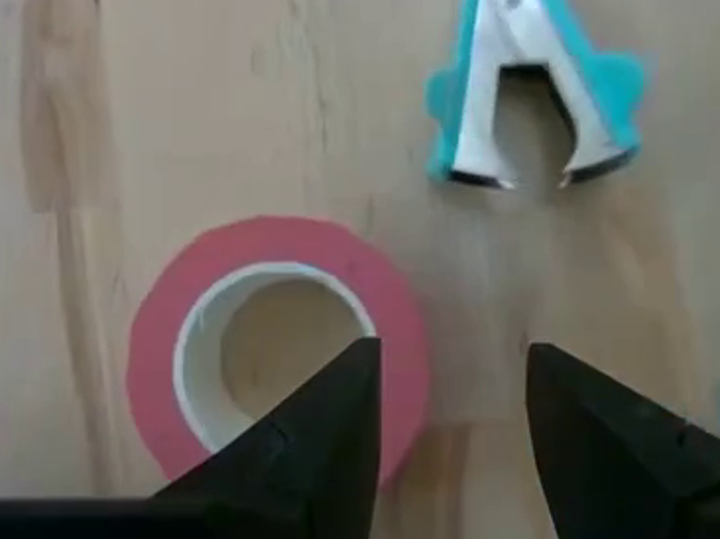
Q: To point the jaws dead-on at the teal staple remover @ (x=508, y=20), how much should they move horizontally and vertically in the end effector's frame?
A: Right by 1.4 centimetres, up by 5.7 centimetres.
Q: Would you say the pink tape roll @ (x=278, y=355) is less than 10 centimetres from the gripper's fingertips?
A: Yes.
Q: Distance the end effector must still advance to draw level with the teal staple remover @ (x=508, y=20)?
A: Approx. 5.3 centimetres.
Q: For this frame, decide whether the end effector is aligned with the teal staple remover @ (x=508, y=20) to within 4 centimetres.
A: No.
